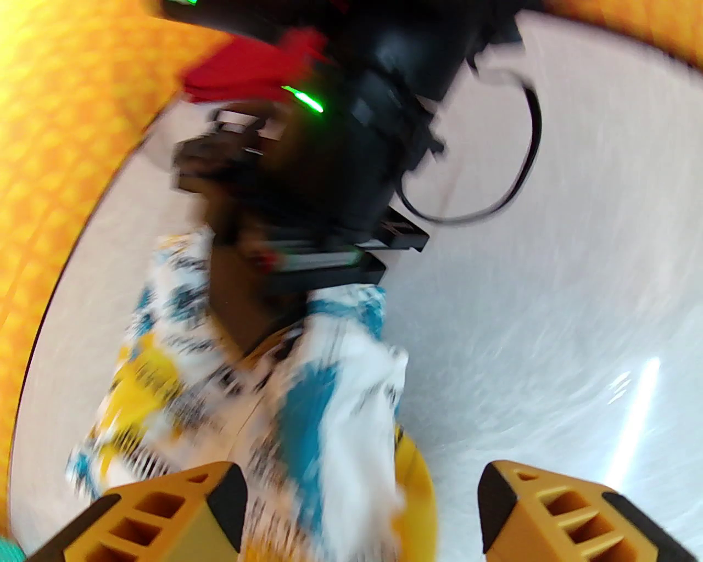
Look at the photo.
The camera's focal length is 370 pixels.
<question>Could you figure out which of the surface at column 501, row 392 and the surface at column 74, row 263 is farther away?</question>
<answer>The farther one is the surface at column 74, row 263.</answer>
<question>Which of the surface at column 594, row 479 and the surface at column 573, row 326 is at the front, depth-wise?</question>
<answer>Pretty sure it's the surface at column 594, row 479.</answer>
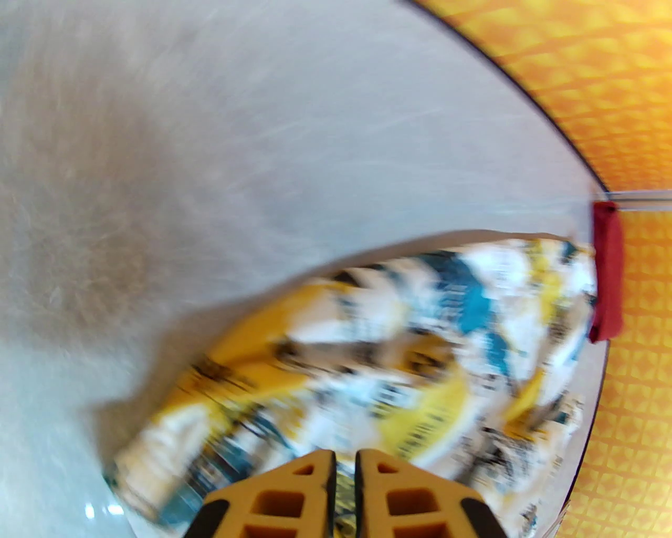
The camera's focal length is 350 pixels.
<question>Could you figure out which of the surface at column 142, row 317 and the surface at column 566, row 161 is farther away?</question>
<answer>The farther one is the surface at column 566, row 161.</answer>
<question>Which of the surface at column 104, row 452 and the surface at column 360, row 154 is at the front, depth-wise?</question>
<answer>Pretty sure it's the surface at column 104, row 452.</answer>
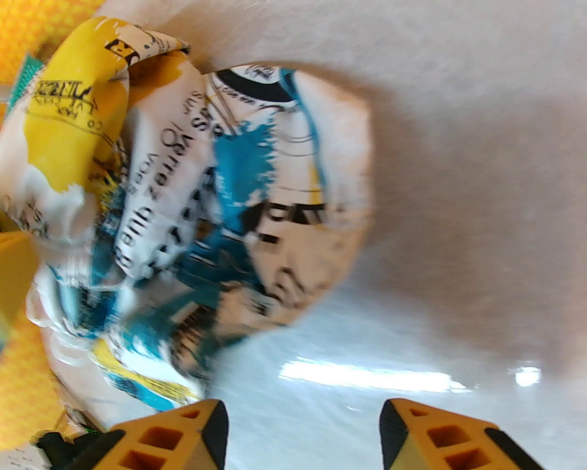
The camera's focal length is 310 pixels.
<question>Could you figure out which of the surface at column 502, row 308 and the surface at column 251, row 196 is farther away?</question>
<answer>The farther one is the surface at column 251, row 196.</answer>
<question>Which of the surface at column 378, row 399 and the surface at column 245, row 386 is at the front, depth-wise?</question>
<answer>Pretty sure it's the surface at column 378, row 399.</answer>
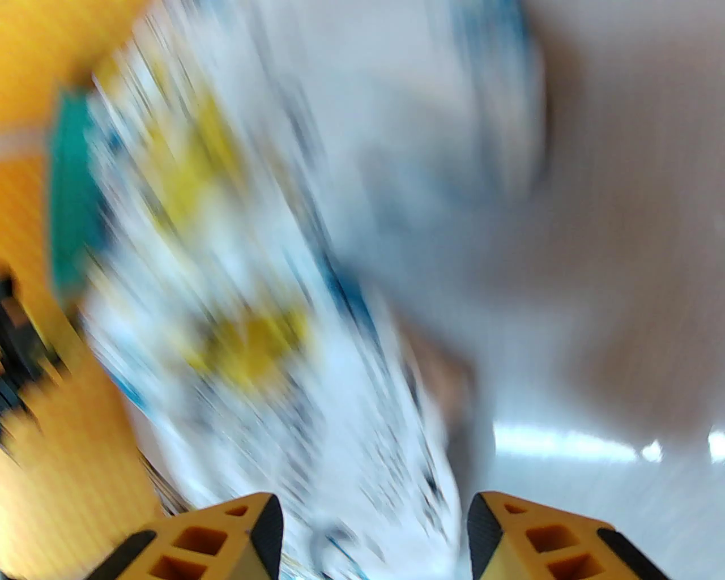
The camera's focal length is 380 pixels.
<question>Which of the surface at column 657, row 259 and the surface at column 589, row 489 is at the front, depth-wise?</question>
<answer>Pretty sure it's the surface at column 657, row 259.</answer>
